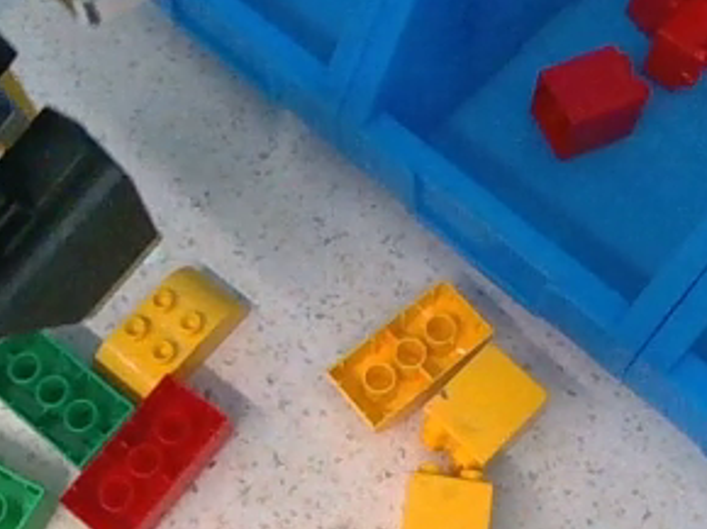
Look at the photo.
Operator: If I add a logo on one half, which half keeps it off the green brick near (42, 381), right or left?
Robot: right
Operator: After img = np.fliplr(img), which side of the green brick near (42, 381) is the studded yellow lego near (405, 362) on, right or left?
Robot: left
